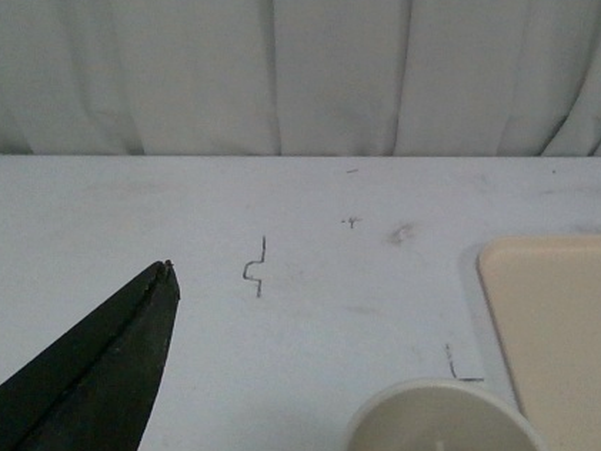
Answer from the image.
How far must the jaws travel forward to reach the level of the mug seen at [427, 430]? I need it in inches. 4.0in along the approach axis.
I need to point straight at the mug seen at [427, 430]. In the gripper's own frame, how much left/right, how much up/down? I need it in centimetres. Move the gripper 3.3cm to the right and 20.4cm down.
